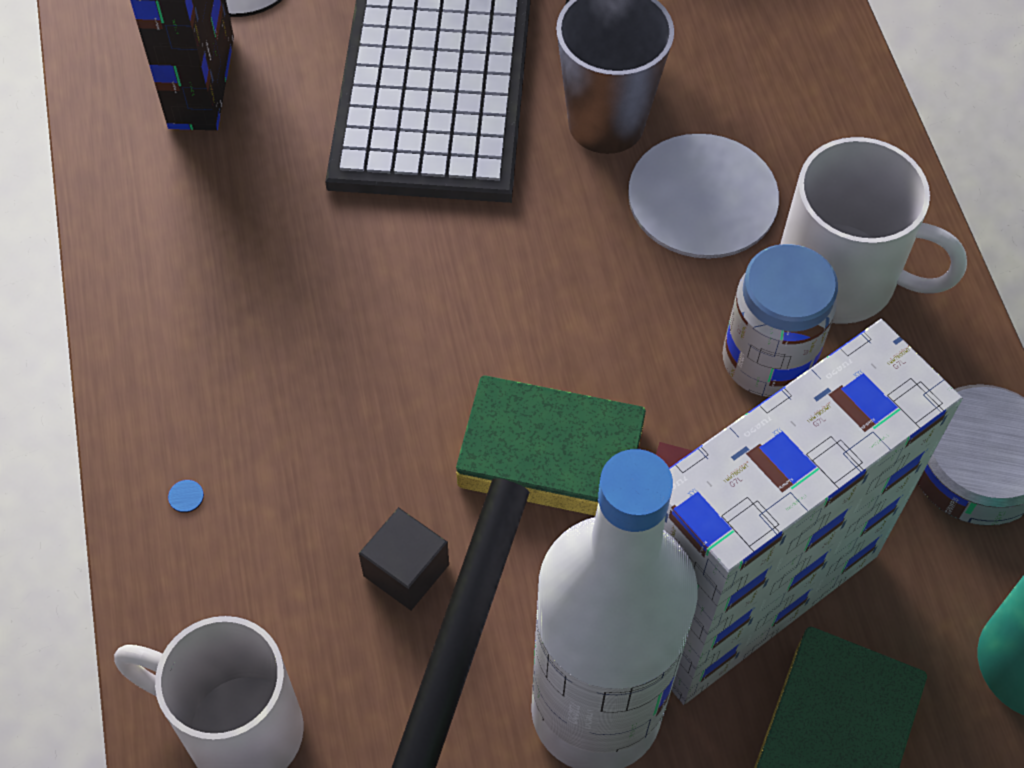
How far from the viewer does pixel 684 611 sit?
0.72m

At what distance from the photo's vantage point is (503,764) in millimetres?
877

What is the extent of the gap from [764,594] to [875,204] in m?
0.34

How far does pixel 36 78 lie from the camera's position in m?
2.29

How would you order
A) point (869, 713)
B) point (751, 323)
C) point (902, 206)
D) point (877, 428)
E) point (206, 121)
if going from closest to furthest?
1. point (877, 428)
2. point (869, 713)
3. point (751, 323)
4. point (902, 206)
5. point (206, 121)

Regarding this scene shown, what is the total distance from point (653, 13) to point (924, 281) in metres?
0.26

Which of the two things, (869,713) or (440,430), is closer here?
(869,713)

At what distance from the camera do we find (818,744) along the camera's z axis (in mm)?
852

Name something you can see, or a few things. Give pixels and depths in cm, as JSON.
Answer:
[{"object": "jar", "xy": [779, 318], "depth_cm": 91.5}, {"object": "bottle", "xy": [612, 621], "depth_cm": 69.7}]

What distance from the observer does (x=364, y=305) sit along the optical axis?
1029mm

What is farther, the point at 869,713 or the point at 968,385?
the point at 968,385

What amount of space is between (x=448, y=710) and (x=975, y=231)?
158.1 cm

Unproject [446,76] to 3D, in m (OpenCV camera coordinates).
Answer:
(-0.047, -0.222, 1.106)

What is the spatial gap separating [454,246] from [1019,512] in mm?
407

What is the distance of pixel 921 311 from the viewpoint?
1030mm

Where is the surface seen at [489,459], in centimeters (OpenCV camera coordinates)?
(-1.4, 4.6, 94.3)

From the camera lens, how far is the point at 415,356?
101.0cm

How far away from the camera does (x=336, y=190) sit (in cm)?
107.3
